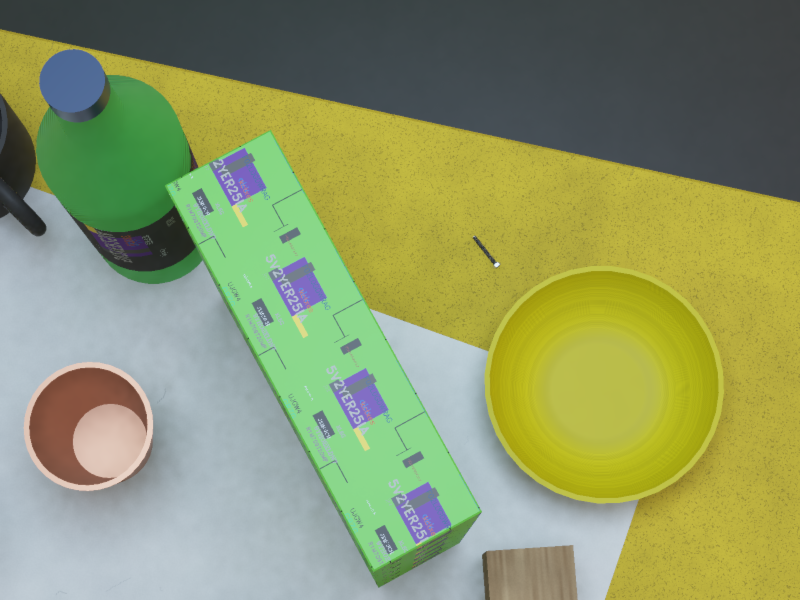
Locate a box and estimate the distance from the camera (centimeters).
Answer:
[325,358], 84.3 centimeters

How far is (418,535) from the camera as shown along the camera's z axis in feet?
2.721

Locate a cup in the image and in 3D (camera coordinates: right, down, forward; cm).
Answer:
(89, 427), at (-18.6, 7.7, 112.5)

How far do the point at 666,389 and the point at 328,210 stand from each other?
0.765 ft

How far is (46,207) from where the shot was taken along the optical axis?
1.153 m

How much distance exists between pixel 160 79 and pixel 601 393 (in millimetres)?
335

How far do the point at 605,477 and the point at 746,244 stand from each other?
0.171 metres

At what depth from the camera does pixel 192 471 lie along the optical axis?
44.26 inches

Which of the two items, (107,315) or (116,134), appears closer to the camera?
(116,134)

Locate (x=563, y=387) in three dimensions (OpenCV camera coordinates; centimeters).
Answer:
(9.9, 5.3, 113.0)

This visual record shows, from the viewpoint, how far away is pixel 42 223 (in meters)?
1.096

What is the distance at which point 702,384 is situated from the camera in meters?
1.111

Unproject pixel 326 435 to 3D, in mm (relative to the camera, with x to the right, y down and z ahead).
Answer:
(-33, 61, 837)

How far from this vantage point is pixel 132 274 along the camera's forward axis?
3.675 feet

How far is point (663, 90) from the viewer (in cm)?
213.2

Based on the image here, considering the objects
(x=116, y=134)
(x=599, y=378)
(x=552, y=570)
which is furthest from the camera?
(x=599, y=378)

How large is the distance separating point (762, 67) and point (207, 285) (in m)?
1.155

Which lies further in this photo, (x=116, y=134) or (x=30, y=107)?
(x=30, y=107)

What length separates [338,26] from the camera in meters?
2.144
